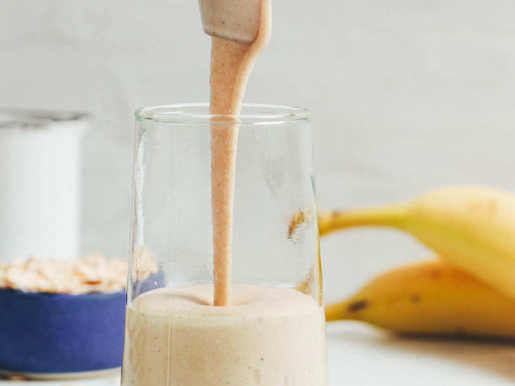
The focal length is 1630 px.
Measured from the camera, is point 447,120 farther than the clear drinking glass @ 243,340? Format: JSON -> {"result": true}
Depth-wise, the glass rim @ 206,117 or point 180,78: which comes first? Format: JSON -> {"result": "glass rim @ 206,117"}
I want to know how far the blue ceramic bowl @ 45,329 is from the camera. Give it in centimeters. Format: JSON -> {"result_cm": 70.5}
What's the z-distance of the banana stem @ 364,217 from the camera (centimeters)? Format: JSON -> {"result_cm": 80.3}
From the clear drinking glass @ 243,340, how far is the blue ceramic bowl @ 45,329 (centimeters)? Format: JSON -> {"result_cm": 16.3}
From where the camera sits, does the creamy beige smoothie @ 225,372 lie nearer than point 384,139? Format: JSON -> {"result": true}
